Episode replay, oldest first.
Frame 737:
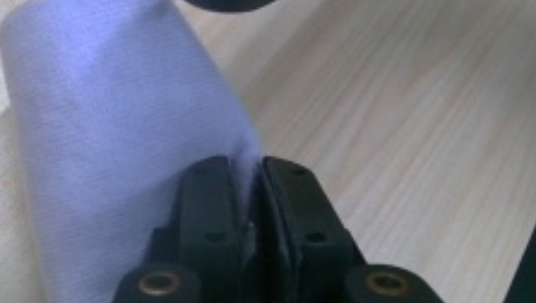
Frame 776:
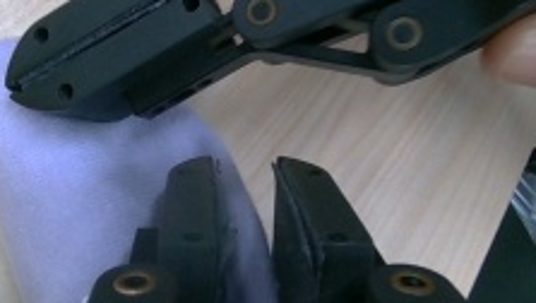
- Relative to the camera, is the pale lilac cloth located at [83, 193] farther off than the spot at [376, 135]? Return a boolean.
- false
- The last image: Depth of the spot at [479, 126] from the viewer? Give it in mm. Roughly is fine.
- The spot at [479, 126] is at a depth of 214mm.
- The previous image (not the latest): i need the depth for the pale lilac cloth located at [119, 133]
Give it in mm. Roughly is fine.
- The camera is separated from the pale lilac cloth located at [119, 133] by 78mm.
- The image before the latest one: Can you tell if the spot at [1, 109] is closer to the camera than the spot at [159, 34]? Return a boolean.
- false
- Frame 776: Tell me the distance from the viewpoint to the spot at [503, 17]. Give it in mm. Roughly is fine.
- The depth of the spot at [503, 17] is 81mm.
